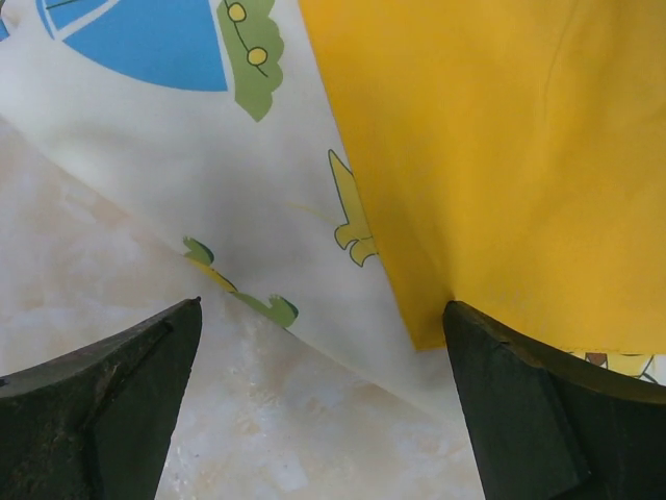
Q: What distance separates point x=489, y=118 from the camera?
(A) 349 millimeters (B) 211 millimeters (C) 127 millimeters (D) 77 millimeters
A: C
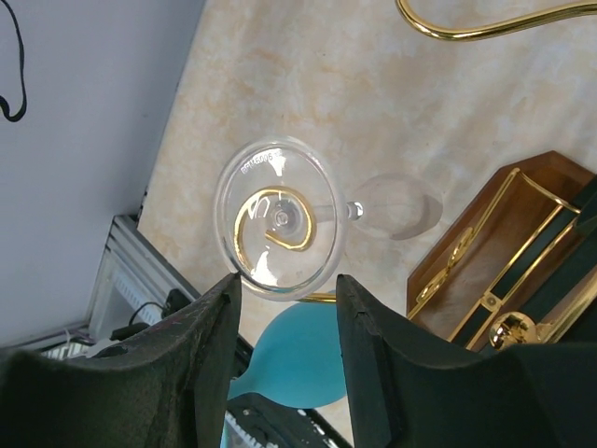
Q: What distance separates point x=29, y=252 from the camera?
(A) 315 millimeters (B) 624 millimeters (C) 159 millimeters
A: B
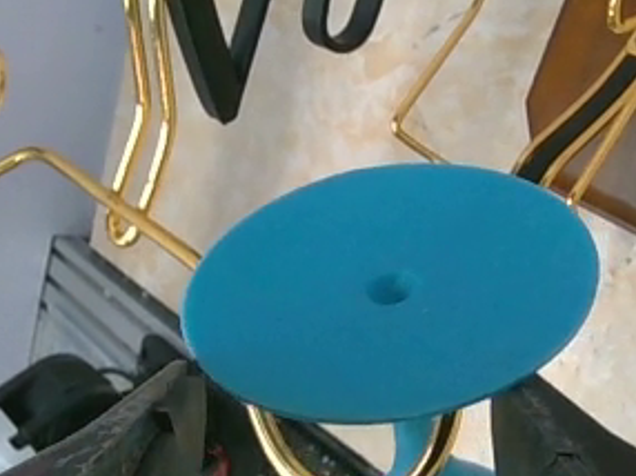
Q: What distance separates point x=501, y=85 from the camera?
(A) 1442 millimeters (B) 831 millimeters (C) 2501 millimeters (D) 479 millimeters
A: D
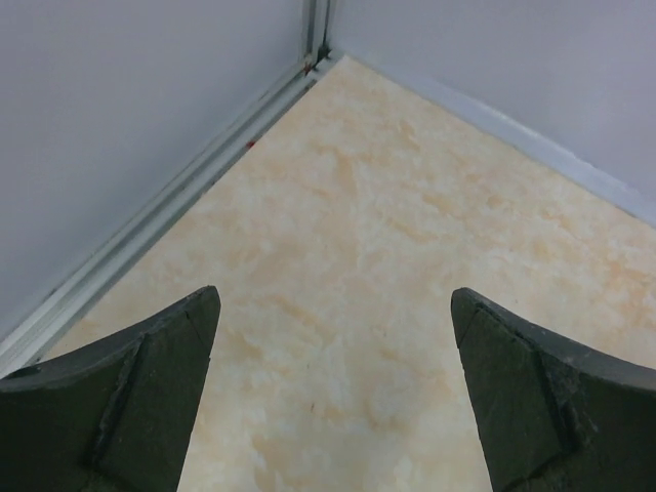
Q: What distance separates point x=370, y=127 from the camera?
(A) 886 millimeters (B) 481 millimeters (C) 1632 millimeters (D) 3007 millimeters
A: B
